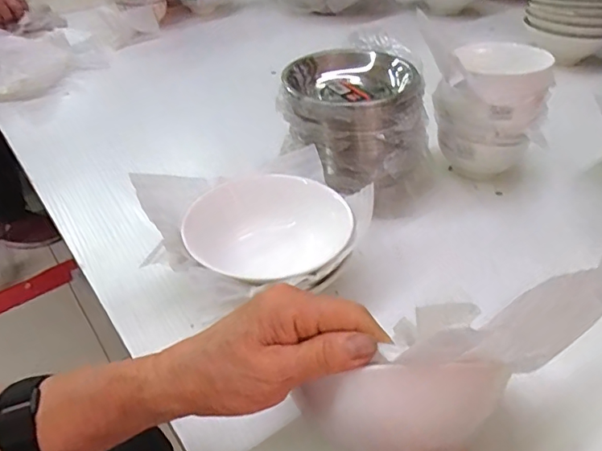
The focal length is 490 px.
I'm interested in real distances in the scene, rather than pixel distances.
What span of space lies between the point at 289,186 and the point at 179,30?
0.860 m

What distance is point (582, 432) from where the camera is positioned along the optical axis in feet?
1.187

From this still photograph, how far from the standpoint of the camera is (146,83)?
3.558 feet

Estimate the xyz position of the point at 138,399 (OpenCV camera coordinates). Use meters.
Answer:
(-0.087, 0.094, 0.261)

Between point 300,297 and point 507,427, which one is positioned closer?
point 300,297

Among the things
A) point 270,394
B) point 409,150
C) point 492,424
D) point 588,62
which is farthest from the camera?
point 588,62

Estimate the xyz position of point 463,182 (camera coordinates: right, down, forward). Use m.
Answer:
(0.214, -0.057, 0.637)

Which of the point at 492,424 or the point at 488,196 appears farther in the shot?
the point at 488,196

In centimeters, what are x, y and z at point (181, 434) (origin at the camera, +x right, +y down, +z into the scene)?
(-8.6, 15.1, 35.1)

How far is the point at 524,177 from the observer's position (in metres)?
0.631

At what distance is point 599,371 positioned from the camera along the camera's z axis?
1.307 ft

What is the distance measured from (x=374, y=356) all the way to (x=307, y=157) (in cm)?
29.4

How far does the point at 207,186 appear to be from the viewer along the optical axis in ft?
1.609

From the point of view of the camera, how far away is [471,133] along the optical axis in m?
0.571

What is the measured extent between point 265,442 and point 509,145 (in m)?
0.432

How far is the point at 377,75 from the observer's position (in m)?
0.592

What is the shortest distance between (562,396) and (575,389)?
0.050ft

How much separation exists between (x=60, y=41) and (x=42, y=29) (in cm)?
7.3

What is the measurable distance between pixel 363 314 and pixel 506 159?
1.373ft

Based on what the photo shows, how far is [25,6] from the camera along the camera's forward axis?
3.424 ft

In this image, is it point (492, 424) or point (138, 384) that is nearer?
point (138, 384)

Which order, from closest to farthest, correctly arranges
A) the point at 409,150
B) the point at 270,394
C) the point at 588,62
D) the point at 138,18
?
1. the point at 270,394
2. the point at 409,150
3. the point at 588,62
4. the point at 138,18

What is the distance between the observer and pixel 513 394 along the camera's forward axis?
37.7 cm
